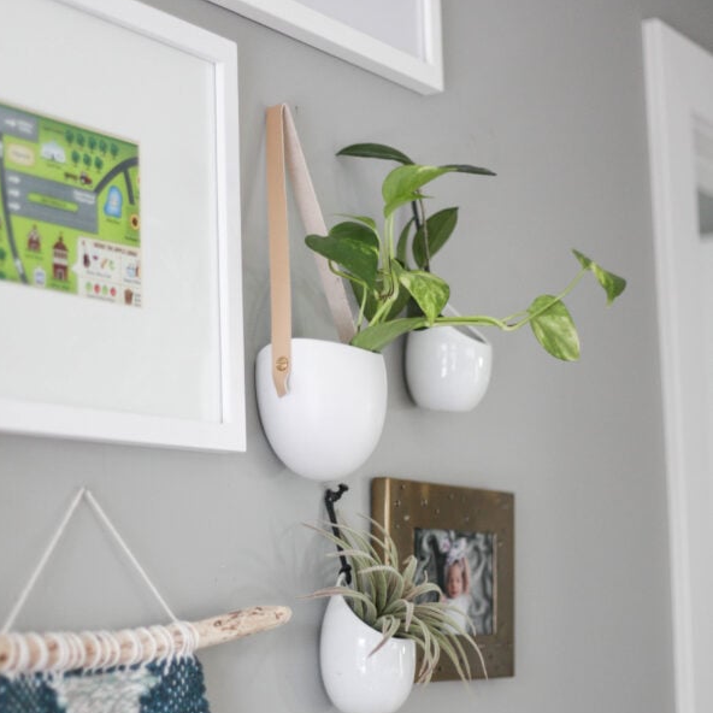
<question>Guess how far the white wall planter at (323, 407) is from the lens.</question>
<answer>1.79 metres</answer>
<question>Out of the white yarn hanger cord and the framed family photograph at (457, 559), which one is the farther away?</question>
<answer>the framed family photograph</answer>
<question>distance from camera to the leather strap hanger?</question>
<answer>1.82 metres</answer>
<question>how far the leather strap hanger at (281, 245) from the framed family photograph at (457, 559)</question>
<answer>0.41 metres</answer>
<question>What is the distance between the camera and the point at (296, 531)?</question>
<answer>1.87 metres</answer>
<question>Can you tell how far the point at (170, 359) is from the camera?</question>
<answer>1.74 metres</answer>
